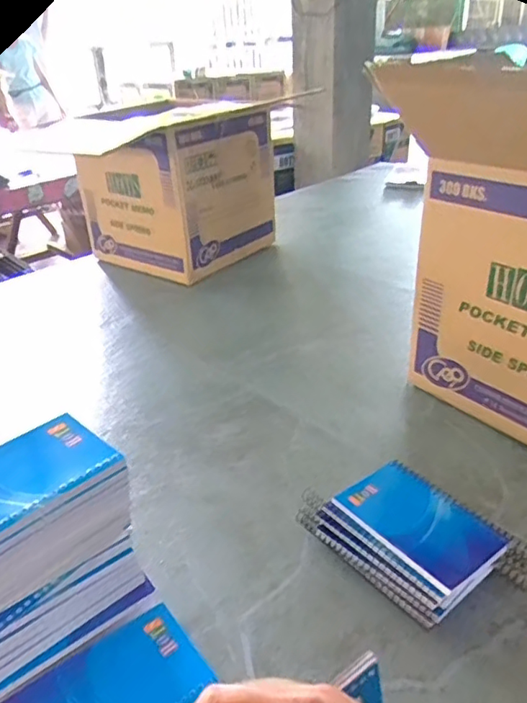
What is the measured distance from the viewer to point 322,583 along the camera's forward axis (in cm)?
49.4

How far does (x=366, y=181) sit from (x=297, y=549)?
1435 mm

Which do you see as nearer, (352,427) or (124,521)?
(124,521)

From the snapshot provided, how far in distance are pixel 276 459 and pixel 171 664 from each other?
279mm

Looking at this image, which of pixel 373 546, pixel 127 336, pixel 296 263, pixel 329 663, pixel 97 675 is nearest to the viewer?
pixel 97 675

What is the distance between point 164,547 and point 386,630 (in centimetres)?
21.3

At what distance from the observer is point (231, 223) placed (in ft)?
3.810

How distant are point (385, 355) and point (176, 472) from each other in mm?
374

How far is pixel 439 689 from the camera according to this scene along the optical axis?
0.415 meters

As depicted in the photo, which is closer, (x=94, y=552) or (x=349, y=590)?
(x=94, y=552)

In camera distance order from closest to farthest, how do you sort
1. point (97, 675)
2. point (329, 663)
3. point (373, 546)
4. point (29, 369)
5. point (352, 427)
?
point (97, 675)
point (329, 663)
point (373, 546)
point (352, 427)
point (29, 369)

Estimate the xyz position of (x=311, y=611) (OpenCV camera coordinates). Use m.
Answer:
(0.040, 0.220, 0.475)

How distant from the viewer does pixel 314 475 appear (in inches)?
24.02

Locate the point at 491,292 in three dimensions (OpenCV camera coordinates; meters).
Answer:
(0.240, -0.062, 0.592)

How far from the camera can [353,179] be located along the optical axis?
5.800 feet

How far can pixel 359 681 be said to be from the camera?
0.984 feet

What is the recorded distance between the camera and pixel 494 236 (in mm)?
563

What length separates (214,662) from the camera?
1.460 ft

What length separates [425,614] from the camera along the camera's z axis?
44.6 cm

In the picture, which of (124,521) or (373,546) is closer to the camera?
(124,521)

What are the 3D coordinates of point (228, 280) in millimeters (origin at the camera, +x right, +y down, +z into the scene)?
(-72, -146, 1160)

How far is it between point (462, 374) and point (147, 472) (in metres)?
0.384

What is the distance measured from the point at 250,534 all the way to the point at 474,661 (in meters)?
0.219
